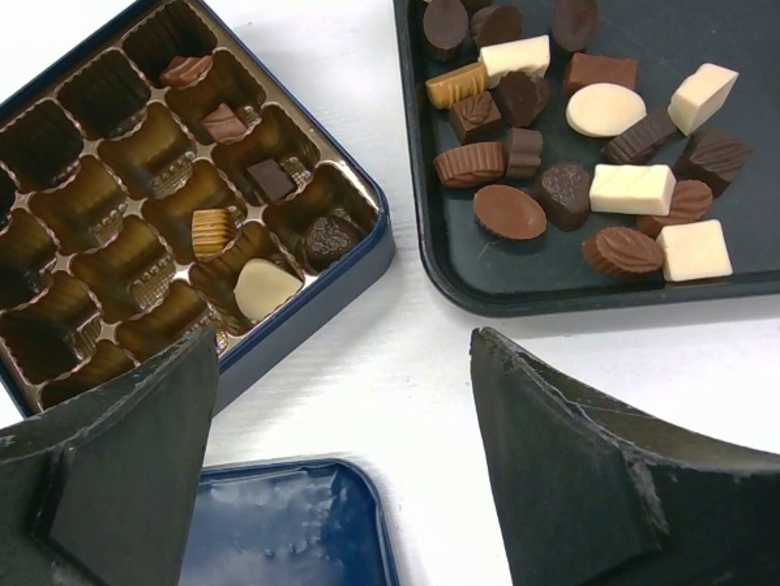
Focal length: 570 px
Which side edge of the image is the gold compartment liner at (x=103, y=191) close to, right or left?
left
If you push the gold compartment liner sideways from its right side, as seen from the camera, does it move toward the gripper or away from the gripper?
away from the gripper
